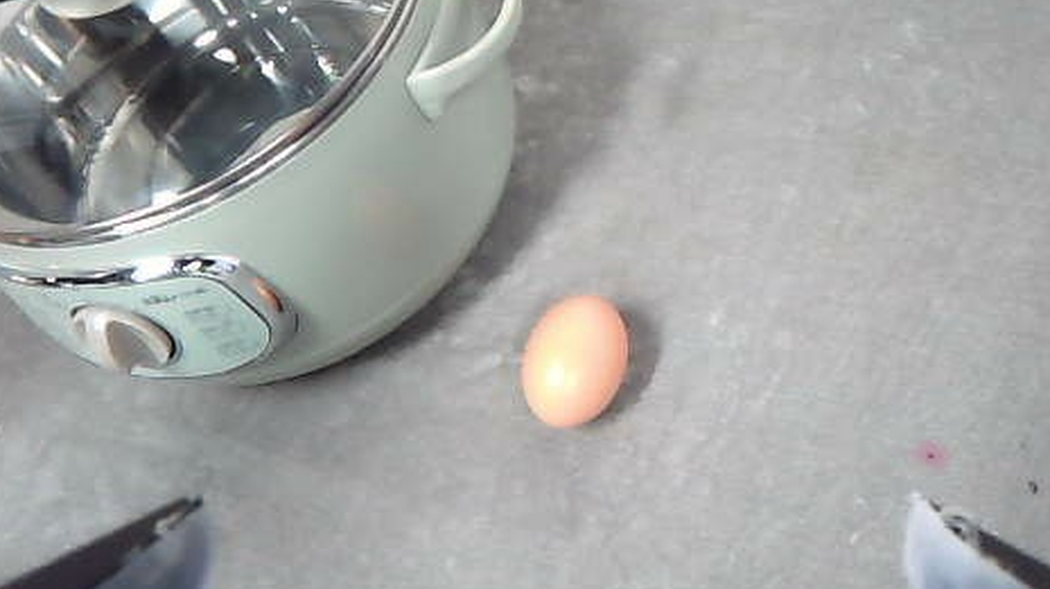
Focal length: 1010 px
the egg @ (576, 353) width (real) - 43 mm.
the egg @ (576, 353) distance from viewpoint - 410 mm.
